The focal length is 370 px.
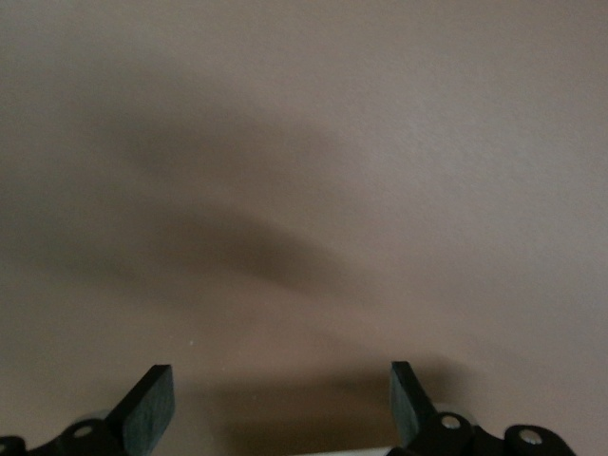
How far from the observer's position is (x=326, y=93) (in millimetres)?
219

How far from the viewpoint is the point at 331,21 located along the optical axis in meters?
0.21

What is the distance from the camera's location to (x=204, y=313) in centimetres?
25.7

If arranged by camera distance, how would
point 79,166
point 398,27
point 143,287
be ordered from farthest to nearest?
point 143,287 > point 79,166 > point 398,27

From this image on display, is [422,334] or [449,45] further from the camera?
[422,334]

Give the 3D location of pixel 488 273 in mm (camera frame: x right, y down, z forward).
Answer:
(122, 27, 245)

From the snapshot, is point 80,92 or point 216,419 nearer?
point 80,92

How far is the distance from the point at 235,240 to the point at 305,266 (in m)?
0.05

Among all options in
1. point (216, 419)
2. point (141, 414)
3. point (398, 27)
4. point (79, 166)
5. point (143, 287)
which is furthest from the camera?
point (216, 419)

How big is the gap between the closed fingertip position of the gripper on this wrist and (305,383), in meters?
0.12

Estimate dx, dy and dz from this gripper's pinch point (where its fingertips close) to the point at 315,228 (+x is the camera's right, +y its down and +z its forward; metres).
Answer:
(0.016, -0.065, 0.076)

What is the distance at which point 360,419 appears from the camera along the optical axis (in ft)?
0.91

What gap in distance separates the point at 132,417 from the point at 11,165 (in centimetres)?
20.5

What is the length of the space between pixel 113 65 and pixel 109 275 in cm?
13.5

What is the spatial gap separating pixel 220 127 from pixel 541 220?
0.696 ft

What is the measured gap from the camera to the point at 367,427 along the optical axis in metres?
0.28

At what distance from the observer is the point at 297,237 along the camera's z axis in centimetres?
24.2

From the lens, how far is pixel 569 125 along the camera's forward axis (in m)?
0.22

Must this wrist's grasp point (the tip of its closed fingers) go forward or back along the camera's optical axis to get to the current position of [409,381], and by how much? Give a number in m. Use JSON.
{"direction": "back", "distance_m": 0.035}

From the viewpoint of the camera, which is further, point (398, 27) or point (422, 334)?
point (422, 334)

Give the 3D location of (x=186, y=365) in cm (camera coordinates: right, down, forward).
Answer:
(-8.8, 9.8, 26.8)

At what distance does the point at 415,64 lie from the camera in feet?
0.70

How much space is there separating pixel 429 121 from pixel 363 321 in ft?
0.45

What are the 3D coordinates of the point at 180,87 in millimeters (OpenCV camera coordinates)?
(-76, -87, 220)

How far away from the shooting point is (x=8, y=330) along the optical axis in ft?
0.87

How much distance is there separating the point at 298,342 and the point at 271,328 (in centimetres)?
2.2

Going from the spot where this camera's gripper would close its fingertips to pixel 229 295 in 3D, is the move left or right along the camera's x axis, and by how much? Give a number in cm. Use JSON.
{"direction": "left", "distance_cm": 4.3}
